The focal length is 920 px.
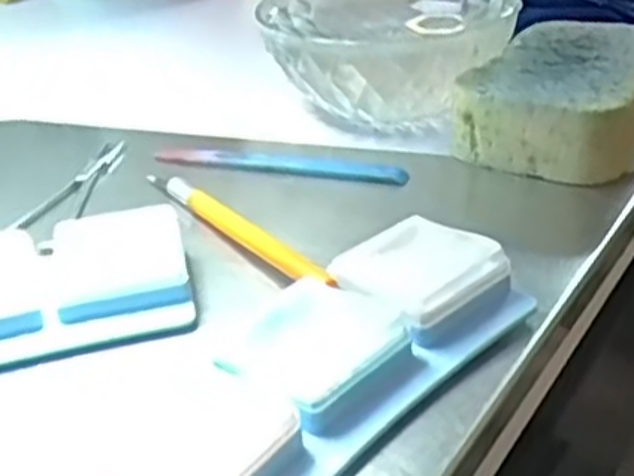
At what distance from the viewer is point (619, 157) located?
0.36m

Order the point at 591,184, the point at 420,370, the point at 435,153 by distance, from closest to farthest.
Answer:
1. the point at 420,370
2. the point at 591,184
3. the point at 435,153

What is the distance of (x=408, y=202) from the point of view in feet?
1.21

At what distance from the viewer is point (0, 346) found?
286mm

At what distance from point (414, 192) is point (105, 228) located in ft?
0.41

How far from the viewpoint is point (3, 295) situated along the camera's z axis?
29.8 cm

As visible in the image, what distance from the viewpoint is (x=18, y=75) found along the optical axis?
0.58 m

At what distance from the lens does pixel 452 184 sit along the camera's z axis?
0.38 meters

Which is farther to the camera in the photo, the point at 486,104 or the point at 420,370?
the point at 486,104

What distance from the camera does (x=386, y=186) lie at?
1.217ft

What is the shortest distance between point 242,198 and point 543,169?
0.12 meters

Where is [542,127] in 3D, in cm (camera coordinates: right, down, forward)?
(8.8, -4.3, 35.3)

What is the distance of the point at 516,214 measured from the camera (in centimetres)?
35.7

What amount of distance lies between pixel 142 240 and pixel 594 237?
16.1 cm

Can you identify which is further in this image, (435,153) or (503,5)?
(503,5)

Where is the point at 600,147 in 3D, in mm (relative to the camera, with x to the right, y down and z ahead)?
(111, -35, 350)

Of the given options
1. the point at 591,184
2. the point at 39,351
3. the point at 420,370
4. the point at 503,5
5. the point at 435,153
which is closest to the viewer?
the point at 420,370

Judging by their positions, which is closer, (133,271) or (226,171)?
(133,271)

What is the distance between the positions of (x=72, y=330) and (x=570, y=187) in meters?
0.20

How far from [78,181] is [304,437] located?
196 mm

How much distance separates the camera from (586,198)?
35.3 centimetres

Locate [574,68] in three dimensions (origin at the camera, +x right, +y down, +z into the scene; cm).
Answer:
(11.3, -7.5, 39.3)

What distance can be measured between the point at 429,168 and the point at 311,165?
1.99 inches
